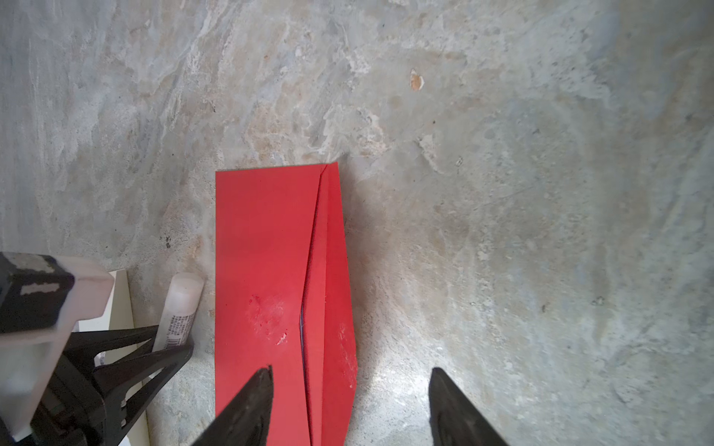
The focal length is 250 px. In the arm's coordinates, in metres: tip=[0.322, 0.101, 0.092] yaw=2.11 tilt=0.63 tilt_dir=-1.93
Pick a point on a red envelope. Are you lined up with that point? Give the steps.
Red envelope: pixel (283, 304)
Spot straight below the gripper: (390, 321)
Error right in the image ≈ -0.084 m
Error up in the image ≈ 0.005 m
Image right, in the arm's axes = (cos(yaw), sin(yaw)) = (cos(2.11), sin(2.11)) = (-0.513, 0.858)
Image up, in the arm's axes = (-sin(yaw), cos(yaw)) = (-0.858, -0.513)
Move = error right * image right + error up * image up = -0.084 * (-0.513, 0.858) + 0.005 * (-0.858, -0.513) = (0.039, -0.075) m
New position = tip + move = (0.322, 0.101) + (0.039, -0.075) = (0.361, 0.026) m
Distance to move = sqrt(0.039^2 + (-0.075)^2) = 0.085 m
Lined up (within 0.02 m)? 0.085 >= 0.02, so no
